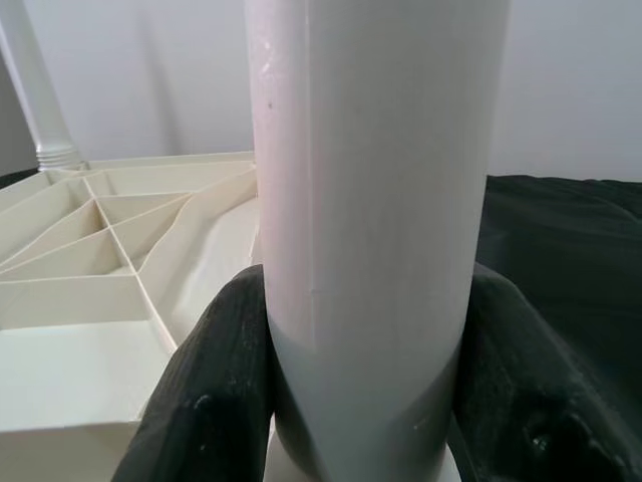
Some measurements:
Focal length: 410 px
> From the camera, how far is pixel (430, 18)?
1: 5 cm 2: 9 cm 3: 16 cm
1
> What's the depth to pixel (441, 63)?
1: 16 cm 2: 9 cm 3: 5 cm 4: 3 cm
3
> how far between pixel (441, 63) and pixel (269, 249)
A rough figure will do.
4 cm.
